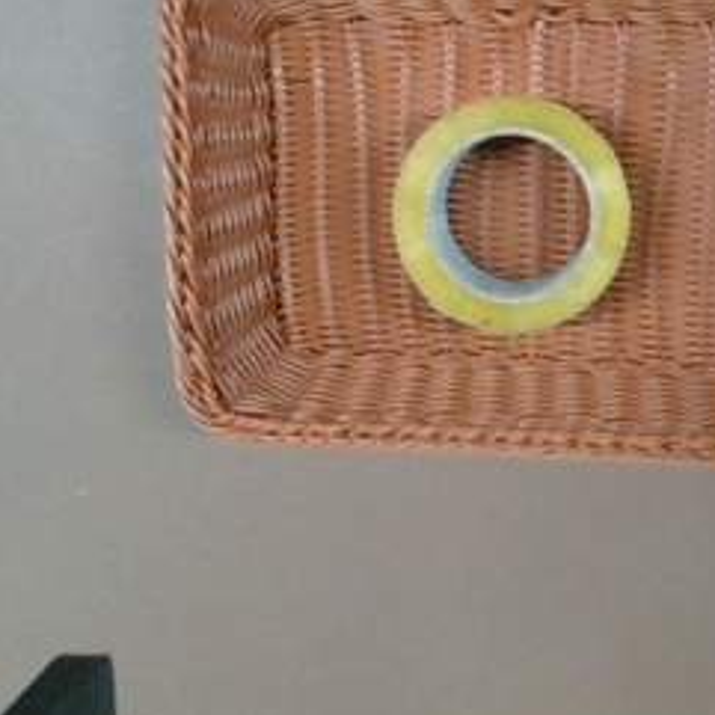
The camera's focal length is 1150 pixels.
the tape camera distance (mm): 561
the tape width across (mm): 113
